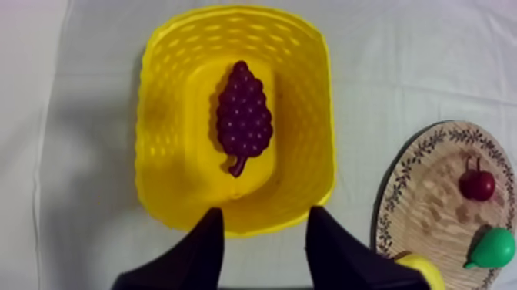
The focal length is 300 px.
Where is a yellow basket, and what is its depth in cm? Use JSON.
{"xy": [216, 35], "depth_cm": 34.1}
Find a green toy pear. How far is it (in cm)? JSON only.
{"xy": [492, 254], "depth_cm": 34.7}
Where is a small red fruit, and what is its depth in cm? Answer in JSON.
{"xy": [476, 180], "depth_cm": 37.6}
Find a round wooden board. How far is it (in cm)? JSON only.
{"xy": [431, 220], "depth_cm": 39.5}
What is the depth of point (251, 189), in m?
0.385
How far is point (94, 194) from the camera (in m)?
0.373
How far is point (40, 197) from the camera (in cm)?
36.7
